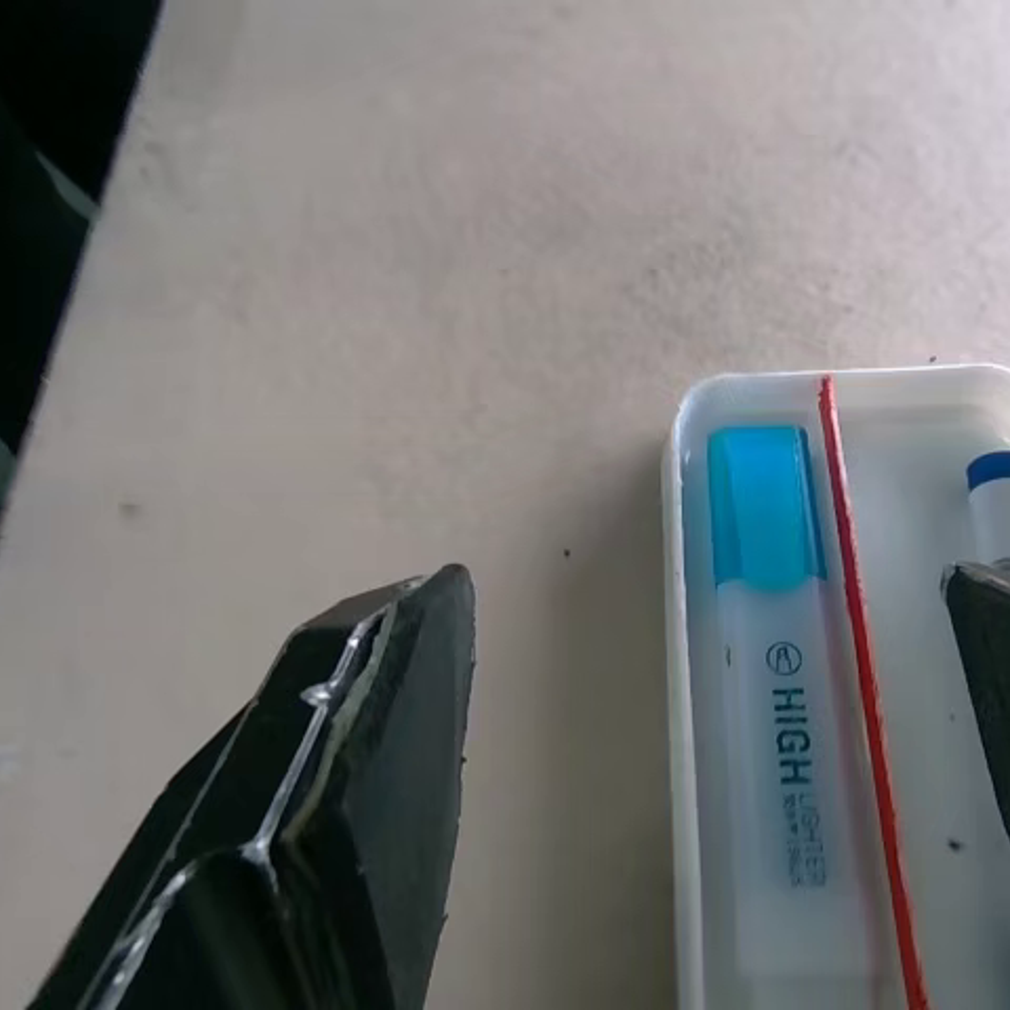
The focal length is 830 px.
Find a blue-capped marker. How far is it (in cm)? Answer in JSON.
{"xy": [798, 872], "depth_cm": 15.0}
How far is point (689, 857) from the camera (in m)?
0.158
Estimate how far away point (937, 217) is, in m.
0.215
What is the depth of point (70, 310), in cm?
23.6
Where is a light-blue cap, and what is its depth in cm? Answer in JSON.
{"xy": [764, 516], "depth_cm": 17.1}
